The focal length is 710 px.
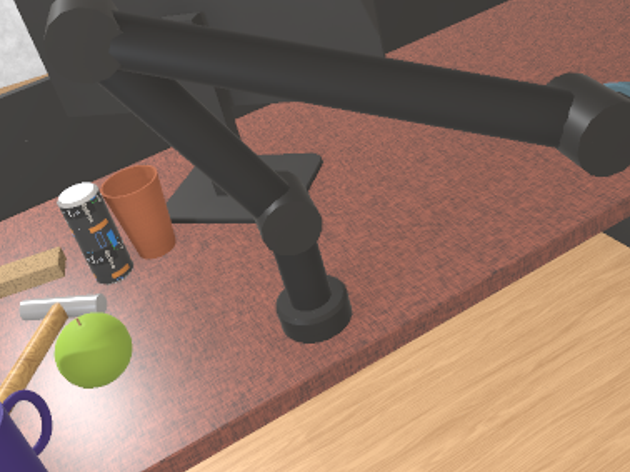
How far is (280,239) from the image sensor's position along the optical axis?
0.690 meters

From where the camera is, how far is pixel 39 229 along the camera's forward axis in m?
1.110

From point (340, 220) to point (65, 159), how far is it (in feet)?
1.991

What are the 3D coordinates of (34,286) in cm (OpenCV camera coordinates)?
(-38.7, 6.9, 98.1)

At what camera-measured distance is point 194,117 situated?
0.615 m

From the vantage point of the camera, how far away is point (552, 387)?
4.791 feet

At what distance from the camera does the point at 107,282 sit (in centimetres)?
93.8

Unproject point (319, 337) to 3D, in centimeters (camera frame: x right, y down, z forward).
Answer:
(0.4, 10.7, 76.1)

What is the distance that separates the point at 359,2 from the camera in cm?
81.7

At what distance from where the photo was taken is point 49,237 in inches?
42.60

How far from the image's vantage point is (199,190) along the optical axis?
107.1cm

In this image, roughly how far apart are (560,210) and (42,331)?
63.8 cm

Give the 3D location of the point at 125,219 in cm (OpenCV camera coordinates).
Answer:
(-24.7, -2.2, 92.5)

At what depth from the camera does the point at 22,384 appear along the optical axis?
0.804 meters
